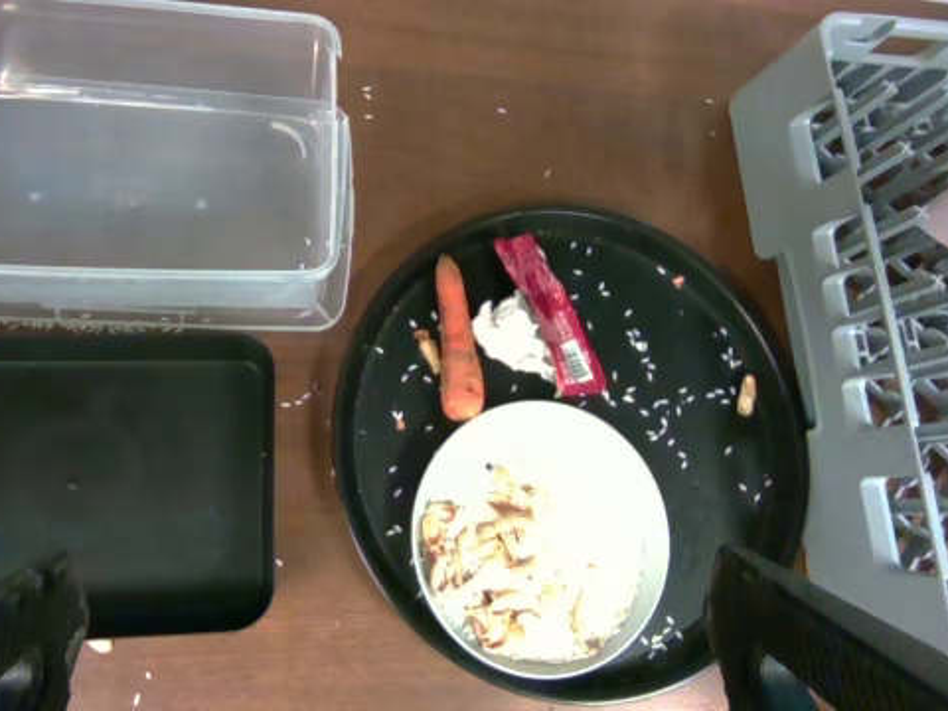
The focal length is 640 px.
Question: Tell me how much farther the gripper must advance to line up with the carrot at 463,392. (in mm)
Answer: 323 mm

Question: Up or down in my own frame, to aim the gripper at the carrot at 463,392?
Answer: down

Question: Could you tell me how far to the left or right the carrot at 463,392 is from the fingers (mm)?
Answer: right 44 mm

